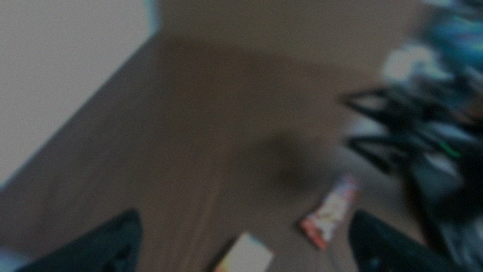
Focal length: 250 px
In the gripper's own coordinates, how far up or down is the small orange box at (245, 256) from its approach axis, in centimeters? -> In the gripper's own frame, the small orange box at (245, 256)'s up/down displacement from the approach line is 23.4 centimeters down.
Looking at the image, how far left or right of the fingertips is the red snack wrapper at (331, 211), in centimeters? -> With respect to the gripper tips, the lateral displacement of the red snack wrapper at (331, 211) is 16.1 centimeters right.
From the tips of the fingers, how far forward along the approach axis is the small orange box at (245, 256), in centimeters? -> In the gripper's forward direction, the gap from the tips to the small orange box at (245, 256) measures 16.6 centimeters.
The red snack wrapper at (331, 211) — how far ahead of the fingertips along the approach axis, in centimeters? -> To be level with the red snack wrapper at (331, 211), the gripper must still advance 26.8 centimeters.
